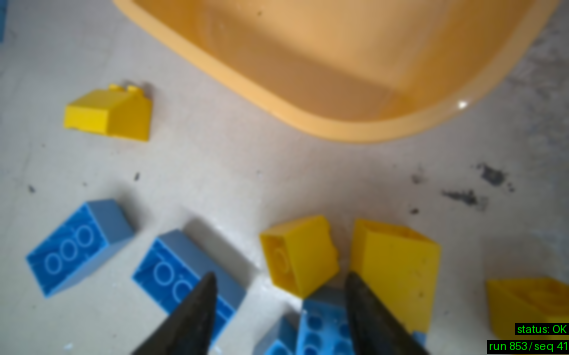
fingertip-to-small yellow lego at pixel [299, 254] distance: 0.7 inches
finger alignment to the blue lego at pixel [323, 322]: right by 0.9 inches, down by 1.0 inches
